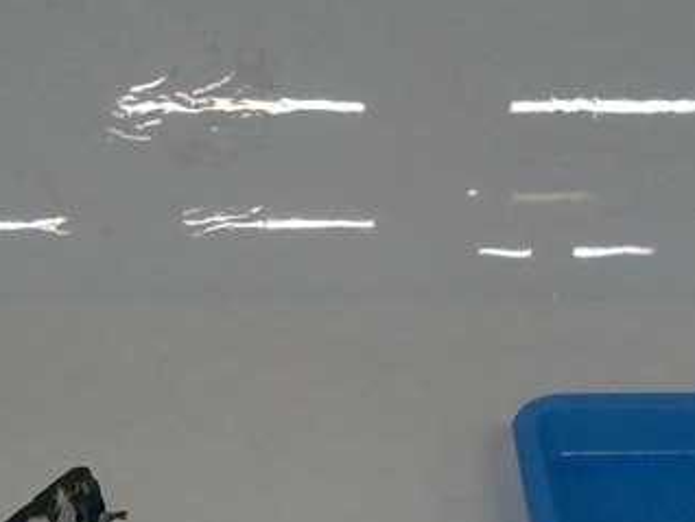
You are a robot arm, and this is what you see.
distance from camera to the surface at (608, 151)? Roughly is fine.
688 millimetres
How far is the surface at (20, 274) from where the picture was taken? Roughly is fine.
722 millimetres
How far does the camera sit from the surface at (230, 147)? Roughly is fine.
704 millimetres
